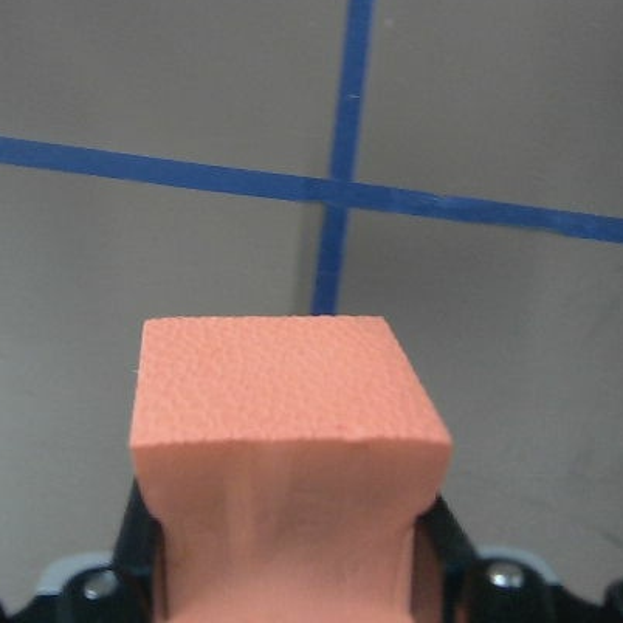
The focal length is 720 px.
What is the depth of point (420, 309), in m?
0.282
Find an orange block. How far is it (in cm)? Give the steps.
Location: (290, 440)
Edges: (135, 469), (445, 469)
Size in the image = 445 − 135 = 310 px
Real size ≈ 5.9 cm
Depth = focal length × real size ÷ size in the image = 720 × 5.9 ÷ 310 = 13.7 cm
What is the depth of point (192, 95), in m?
0.275
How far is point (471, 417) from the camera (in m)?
0.285
